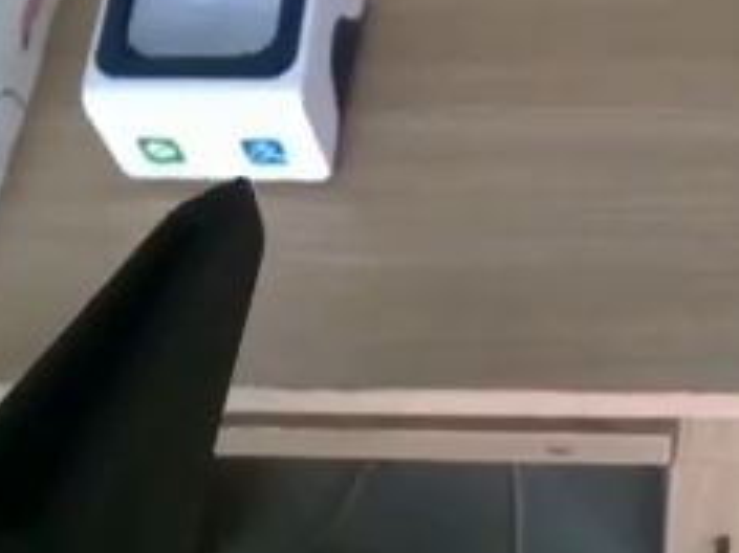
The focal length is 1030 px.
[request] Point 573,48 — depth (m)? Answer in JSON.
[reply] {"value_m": 0.442}
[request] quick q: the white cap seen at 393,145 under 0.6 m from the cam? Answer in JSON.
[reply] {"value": null}
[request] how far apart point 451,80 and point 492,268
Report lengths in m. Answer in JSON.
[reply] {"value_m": 0.097}
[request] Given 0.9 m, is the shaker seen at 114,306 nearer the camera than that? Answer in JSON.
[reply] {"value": null}
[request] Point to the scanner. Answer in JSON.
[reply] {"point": [218, 29]}
